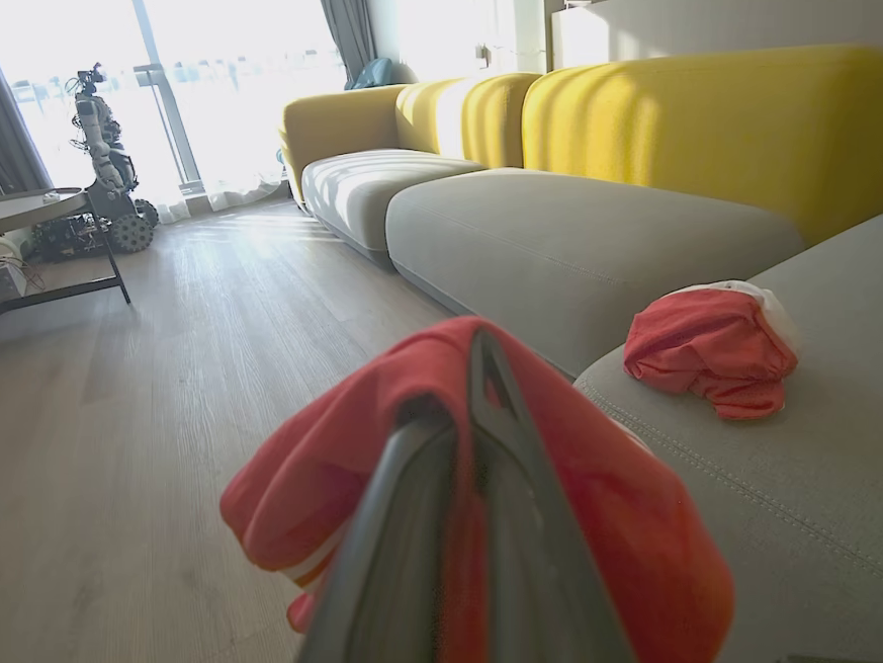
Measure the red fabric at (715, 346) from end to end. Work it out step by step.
Real size ≈ 11.4 cm
Edge pixels: (695, 393), (739, 292)
Apparent size = sqrt((739 - 695)^2 + (393 - 292)^2) = 110 px
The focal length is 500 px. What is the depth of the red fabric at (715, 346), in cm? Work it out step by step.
Depth = focal length * real size / apparent size = 500 * 11.4 / 110 = 51.8 cm
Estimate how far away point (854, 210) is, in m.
1.101
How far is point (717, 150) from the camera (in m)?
1.207
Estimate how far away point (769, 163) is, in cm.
111.3
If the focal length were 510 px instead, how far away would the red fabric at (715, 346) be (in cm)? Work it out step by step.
Depth = focal length * real size / apparent size = 510 * 11.4 / 110 = 52.9 cm
